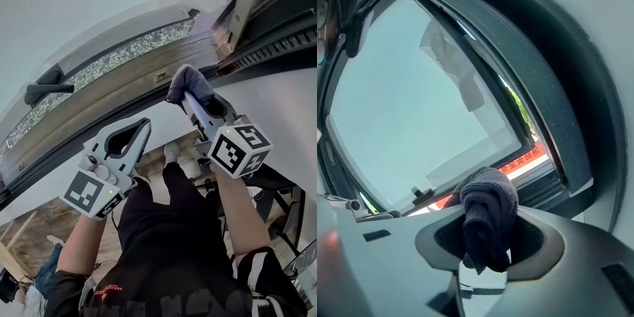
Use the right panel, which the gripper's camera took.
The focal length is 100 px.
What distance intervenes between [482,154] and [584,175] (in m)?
0.249

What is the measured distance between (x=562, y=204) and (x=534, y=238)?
0.073 metres

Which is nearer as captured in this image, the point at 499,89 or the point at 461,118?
the point at 499,89

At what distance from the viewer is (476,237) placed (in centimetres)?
7.7

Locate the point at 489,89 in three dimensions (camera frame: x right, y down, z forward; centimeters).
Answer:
(2.4, -14.2, 18.7)

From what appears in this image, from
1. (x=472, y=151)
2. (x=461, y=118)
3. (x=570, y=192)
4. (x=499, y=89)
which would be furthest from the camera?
(x=472, y=151)

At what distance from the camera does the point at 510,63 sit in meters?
0.058

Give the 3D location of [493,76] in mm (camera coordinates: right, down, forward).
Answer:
(31, -167, 176)

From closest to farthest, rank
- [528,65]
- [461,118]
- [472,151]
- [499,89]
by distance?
1. [528,65]
2. [499,89]
3. [461,118]
4. [472,151]

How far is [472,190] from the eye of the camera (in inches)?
3.20

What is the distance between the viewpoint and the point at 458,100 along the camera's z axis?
0.798ft

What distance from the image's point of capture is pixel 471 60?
6.39 inches

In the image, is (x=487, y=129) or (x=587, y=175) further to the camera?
(x=487, y=129)

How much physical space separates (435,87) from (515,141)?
250mm

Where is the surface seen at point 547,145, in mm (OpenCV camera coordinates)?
(71, -13, 86)

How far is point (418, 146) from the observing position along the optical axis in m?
0.311

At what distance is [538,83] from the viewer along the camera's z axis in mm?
57

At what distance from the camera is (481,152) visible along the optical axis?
0.298 metres

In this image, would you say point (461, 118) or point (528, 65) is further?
point (461, 118)

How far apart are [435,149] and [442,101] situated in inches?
5.42

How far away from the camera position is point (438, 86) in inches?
9.15

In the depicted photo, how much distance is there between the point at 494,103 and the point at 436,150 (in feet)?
0.685

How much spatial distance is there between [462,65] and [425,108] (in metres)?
0.156
